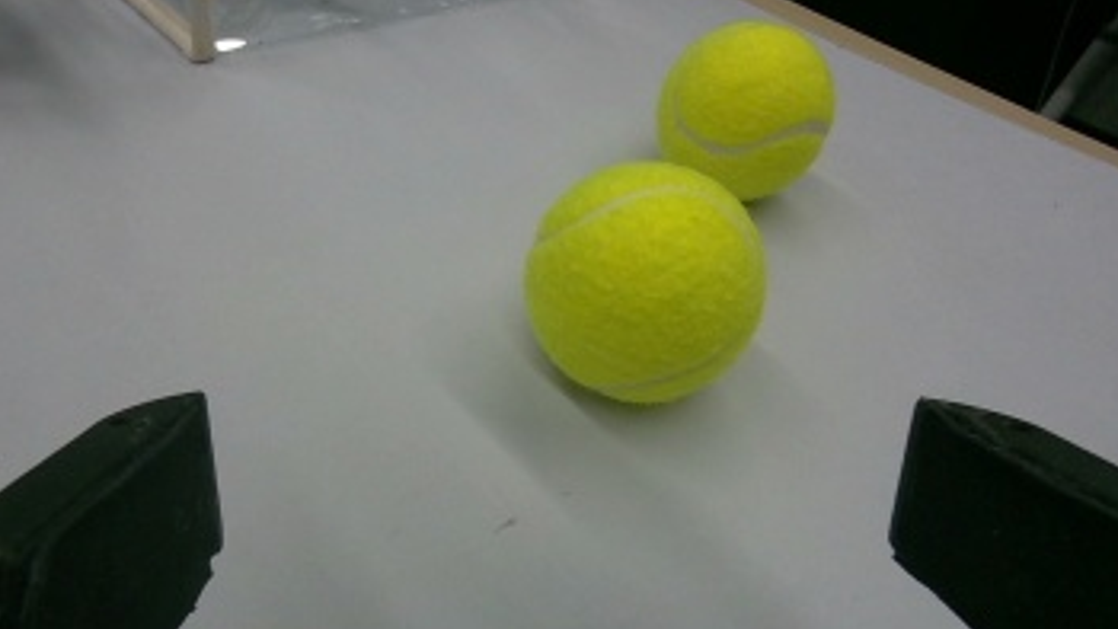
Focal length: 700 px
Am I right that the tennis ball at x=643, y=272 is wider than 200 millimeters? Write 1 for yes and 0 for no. 0
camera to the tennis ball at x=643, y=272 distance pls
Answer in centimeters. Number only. 16.6
